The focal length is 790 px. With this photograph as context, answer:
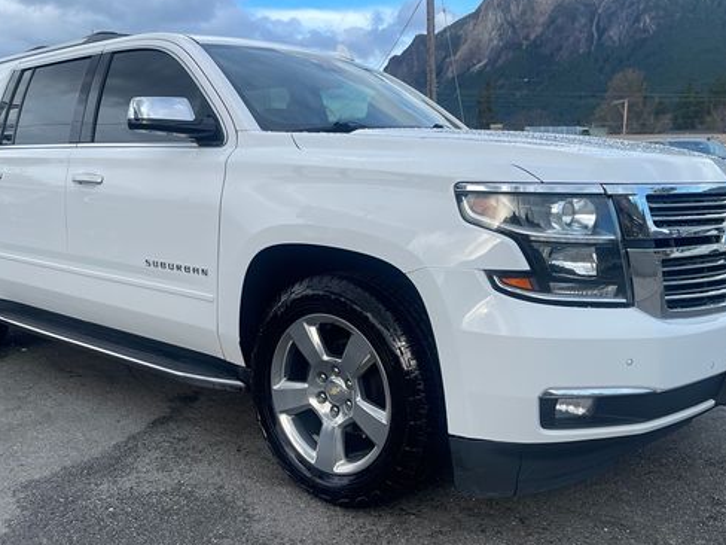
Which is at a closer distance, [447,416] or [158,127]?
[447,416]

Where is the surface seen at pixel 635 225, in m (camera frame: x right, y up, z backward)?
(0.90, 0.15, -2.64)

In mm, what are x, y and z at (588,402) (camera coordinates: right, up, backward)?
(721, -417, -2560)

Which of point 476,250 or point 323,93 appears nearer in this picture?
point 476,250

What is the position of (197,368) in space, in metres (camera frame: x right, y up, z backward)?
(-0.76, -0.44, -3.58)

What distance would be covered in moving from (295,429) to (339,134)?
4.08 feet

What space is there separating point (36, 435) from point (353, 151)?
226 centimetres

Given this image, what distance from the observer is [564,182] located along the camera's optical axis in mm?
2590

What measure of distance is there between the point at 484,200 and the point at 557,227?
0.25 metres

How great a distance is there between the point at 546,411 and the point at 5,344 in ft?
15.1

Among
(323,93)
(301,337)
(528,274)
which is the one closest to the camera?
(528,274)

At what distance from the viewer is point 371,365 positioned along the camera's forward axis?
117 inches

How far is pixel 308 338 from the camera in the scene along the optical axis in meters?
3.13

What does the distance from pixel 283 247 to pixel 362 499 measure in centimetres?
104

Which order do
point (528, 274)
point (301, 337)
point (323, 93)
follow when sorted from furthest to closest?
point (323, 93)
point (301, 337)
point (528, 274)

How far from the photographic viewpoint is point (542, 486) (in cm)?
267

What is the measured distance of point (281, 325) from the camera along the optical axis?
10.4 feet

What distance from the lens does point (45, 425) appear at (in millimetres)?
4074

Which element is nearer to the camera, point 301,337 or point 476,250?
point 476,250

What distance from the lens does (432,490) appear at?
3360 mm

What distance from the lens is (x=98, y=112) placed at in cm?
413

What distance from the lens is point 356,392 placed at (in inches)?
119

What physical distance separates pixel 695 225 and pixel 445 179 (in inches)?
36.6
